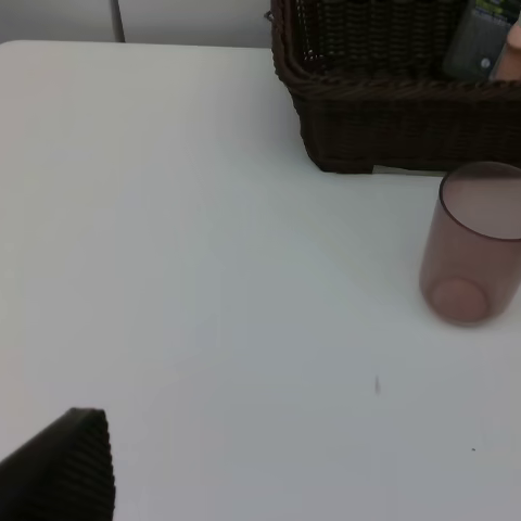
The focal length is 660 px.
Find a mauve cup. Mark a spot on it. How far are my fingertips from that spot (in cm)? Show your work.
Where the fingertips would meet: at (325, 425), depth ≈ 12.4 cm
Mauve cup: at (495, 212), depth ≈ 42.3 cm
Forward = object depth − fingertip depth = 42.3 − 12.4 = 29.9 cm
Right of the fingertips ≈ 11.7 cm
Down from the fingertips ≈ -6.4 cm
Total distance = √(forward² + right² + down²) = √(29.9² + 11.7² + (-6.4)²) = 32.7 cm
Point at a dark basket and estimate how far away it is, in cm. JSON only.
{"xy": [358, 62], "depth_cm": 63.3}
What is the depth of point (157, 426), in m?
0.388
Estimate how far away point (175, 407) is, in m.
0.396
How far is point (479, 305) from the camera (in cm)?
42.4
